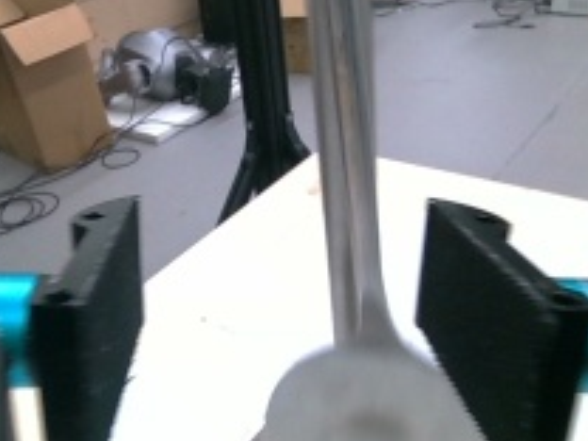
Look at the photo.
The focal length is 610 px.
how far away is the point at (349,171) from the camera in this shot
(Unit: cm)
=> 18.6
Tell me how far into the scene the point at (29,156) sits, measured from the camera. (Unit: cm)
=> 209.4
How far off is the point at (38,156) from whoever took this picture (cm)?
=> 204.3
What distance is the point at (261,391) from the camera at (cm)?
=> 36.8
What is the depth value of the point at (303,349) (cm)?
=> 39.6
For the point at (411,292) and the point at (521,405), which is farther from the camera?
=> point at (411,292)
